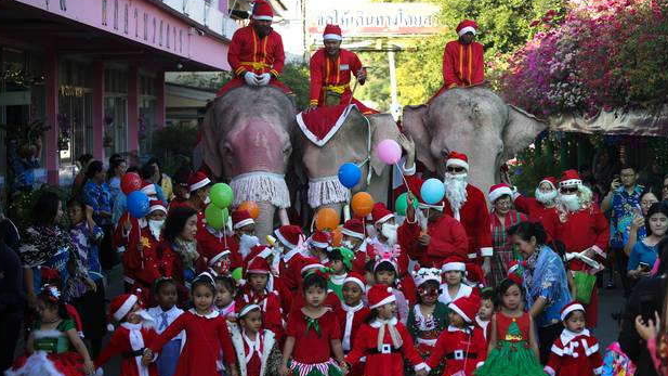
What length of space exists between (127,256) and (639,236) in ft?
17.2

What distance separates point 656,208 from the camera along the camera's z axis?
10.6 metres

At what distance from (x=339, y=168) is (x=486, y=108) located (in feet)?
7.00

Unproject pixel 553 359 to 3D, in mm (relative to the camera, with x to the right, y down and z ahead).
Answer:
(1625, 1265, 9202)

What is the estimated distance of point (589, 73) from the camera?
70.0 ft

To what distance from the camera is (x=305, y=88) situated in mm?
44594

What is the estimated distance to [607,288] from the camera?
16.6 m

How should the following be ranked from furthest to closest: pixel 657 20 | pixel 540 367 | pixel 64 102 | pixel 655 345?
pixel 64 102 → pixel 657 20 → pixel 540 367 → pixel 655 345

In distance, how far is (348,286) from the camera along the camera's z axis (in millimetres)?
9594

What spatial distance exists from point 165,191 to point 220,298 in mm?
7321

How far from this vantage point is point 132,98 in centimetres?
2988

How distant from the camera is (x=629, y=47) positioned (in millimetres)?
18899

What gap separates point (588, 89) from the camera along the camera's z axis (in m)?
22.5

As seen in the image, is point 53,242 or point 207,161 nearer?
point 53,242

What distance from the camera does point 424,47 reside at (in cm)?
4759

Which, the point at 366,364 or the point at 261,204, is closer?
the point at 366,364

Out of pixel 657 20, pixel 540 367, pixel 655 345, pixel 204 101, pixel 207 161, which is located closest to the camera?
pixel 655 345

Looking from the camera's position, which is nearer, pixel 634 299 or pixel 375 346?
pixel 634 299

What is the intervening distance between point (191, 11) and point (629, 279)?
597 inches

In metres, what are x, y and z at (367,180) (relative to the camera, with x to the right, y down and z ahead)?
(0.36, -0.08, 13.42)

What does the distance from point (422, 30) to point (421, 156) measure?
55.9 m

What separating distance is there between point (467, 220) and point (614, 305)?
15.0ft

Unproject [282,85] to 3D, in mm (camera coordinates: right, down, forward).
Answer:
(-578, -1143, 13836)
